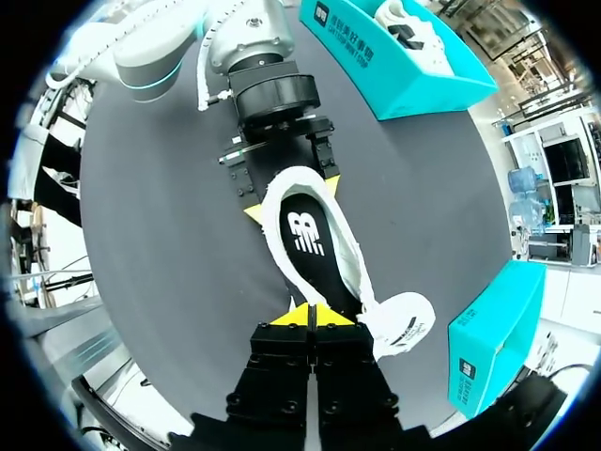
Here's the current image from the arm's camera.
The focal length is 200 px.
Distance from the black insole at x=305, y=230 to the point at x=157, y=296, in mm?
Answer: They're about 273 millimetres apart.
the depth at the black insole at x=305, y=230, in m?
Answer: The camera is 0.23 metres from the black insole at x=305, y=230.
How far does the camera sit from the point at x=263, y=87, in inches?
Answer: About 4 inches.
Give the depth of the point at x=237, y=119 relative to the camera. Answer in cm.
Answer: It's roughly 26 centimetres from the lens.
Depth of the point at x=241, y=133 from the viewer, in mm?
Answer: 186 millimetres.
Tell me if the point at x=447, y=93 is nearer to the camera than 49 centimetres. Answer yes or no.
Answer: yes
